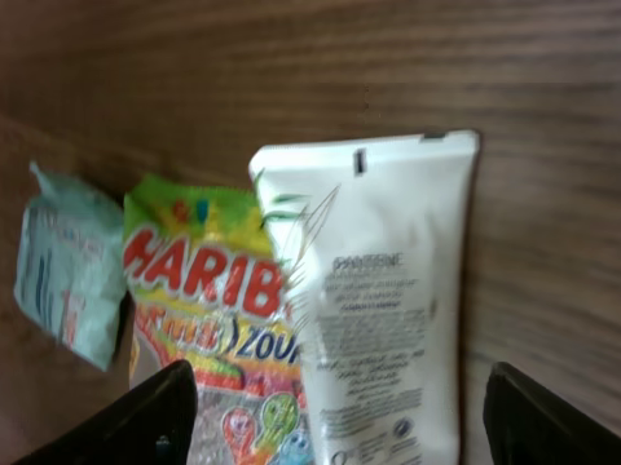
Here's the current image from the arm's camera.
How far is the teal packet laterally from where the fingertips are in cm? Count right as positive.
-14.8
How far forward is the white tube, measured from the fingertips along where the gripper points in cm?
5.6
For the white tube, give the up-or-down offset from the gripper's boresight in the wrist image. [cm] Use signs: + is up.
+2.4
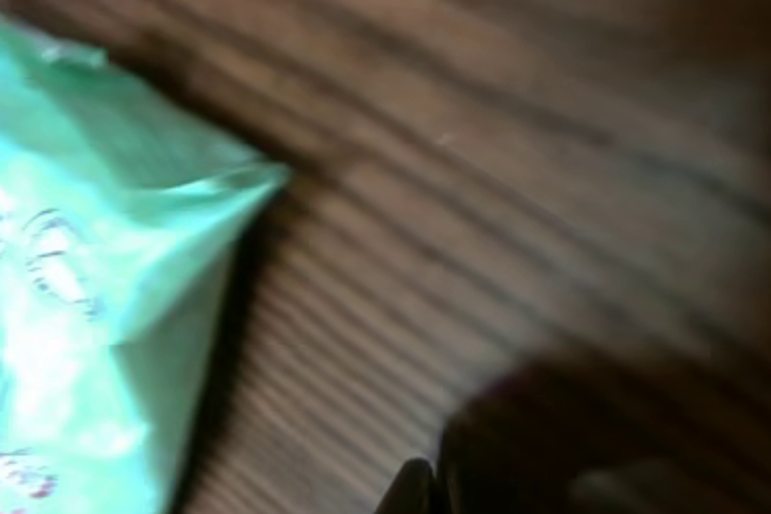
How far is the teal packet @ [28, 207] laterally from where the fingertips are in cm? Positive means right.
-5.0
For the teal packet, give the up-or-down offset from the gripper's boresight in the wrist image. [cm] Use signs: + is up.
+4.2
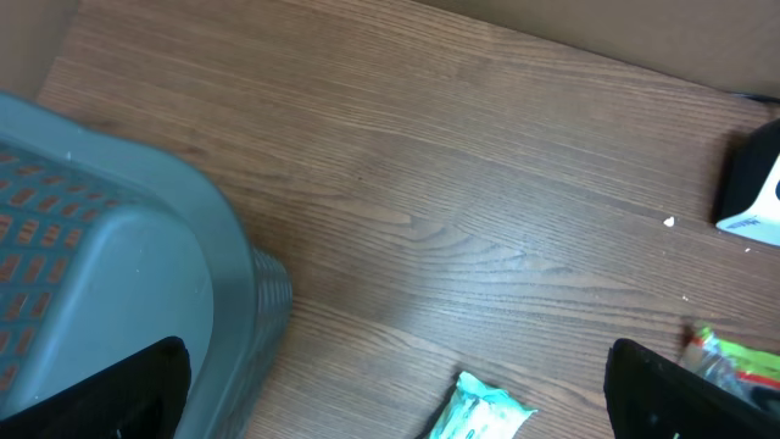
How far is the teal packet laterally from where the fingertips are in cm? Positive means right.
+9.0
For the teal packet, give the up-or-down offset from the gripper's boresight in the wrist image. [cm] Use signs: + is up.
-27.0
